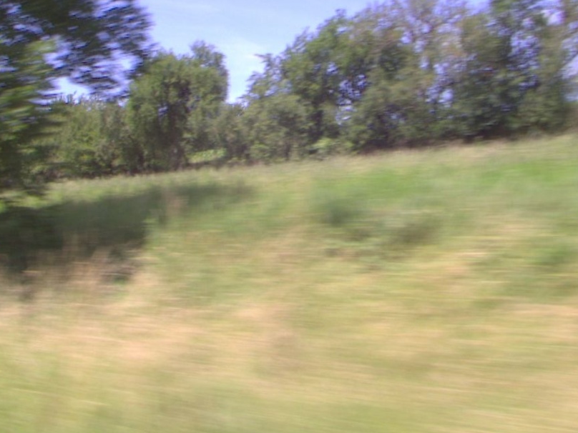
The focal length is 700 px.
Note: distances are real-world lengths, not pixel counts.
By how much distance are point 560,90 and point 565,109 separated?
2.40 ft

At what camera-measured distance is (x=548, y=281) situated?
283 inches

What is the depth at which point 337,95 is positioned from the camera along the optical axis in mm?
34025

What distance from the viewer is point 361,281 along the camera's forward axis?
27.7 ft

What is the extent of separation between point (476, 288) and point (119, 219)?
23.3 feet

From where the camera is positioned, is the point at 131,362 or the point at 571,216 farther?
the point at 571,216

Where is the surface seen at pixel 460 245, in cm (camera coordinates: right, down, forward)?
(207, 34, 860)

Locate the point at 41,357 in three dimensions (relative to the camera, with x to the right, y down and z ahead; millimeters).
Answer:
(-2140, 1172, 5968)

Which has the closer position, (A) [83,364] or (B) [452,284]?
(A) [83,364]

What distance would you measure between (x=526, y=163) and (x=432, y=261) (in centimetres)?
375

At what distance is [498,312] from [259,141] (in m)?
29.1

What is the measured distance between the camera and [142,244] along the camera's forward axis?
38.3 ft

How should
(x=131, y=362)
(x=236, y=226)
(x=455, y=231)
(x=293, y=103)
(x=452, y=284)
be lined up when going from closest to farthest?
(x=131, y=362) → (x=452, y=284) → (x=455, y=231) → (x=236, y=226) → (x=293, y=103)

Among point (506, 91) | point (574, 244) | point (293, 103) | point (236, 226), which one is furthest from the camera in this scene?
point (293, 103)

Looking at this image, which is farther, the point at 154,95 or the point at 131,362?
the point at 154,95

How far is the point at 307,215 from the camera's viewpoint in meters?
10.1

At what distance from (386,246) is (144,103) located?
33.8 meters

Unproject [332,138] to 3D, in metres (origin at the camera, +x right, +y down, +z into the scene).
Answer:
(2.17, -3.70, 34.97)

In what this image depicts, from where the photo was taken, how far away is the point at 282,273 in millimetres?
8834

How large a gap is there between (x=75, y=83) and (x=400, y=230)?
9.01 metres

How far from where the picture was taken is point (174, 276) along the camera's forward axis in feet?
33.5

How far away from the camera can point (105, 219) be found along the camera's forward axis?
42.1 feet

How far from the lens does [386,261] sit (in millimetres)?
9070
